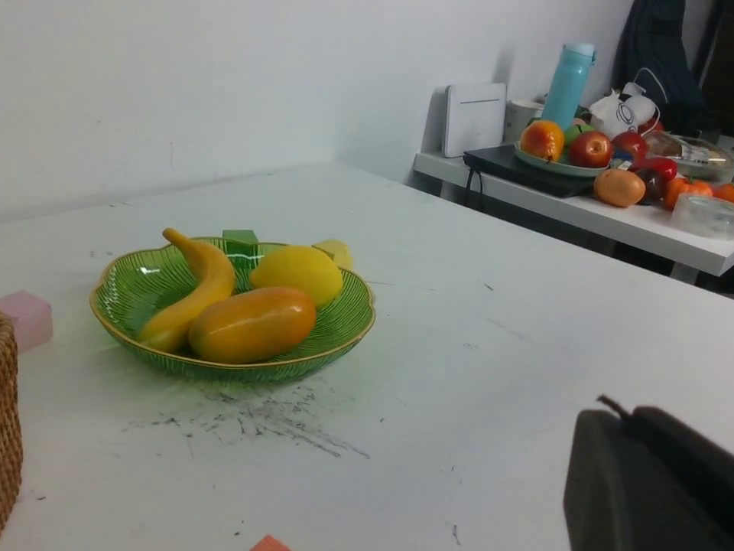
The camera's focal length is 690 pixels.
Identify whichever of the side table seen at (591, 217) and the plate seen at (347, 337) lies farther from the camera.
The side table is further.
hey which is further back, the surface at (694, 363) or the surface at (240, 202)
Farther: the surface at (240, 202)
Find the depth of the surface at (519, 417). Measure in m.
I'd say 0.605 m.
